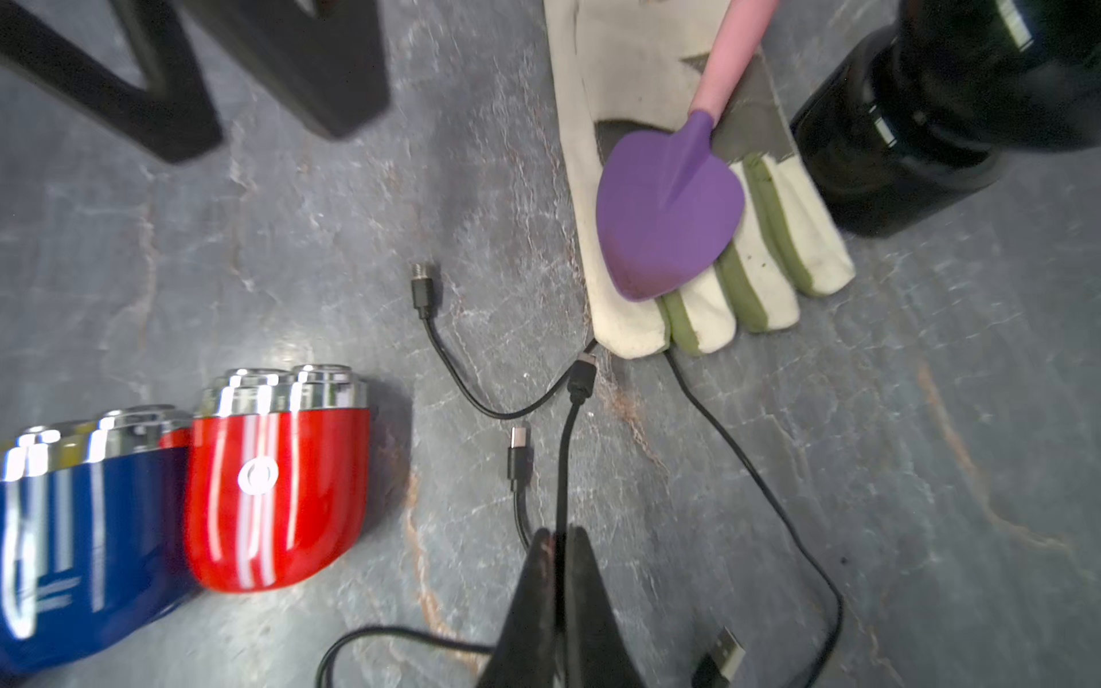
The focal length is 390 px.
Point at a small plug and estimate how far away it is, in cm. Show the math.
Location: (422, 278)
Endpoints: (420, 263), (426, 319)
Span in the image = sqrt((426 - 420)^2 + (319 - 263)^2) = 56 px
Real span ≈ 2.5 cm
Depth = focal length * real span / span in the image = 390 * 2.5 / 56 = 17.4 cm
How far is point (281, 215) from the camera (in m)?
0.18
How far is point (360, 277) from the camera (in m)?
0.18
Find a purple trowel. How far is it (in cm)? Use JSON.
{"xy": [671, 196], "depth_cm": 19.6}
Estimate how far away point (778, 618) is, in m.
0.17
